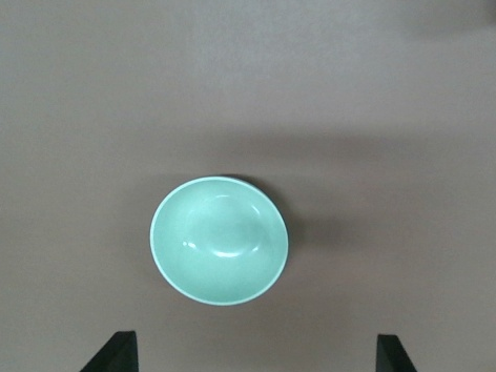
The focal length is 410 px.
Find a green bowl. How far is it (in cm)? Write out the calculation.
Position in the image: (220, 240)
Opposite edges: (149, 241), (288, 241)
Size in the image = 288 - 149 = 139 px
True size ~ 13.7 cm
Distance = focal length * true size / size in the image = 410 * 13.7 / 139 = 40.4 cm
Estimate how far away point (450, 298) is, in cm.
46.6
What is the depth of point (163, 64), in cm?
40.1
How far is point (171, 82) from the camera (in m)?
0.405
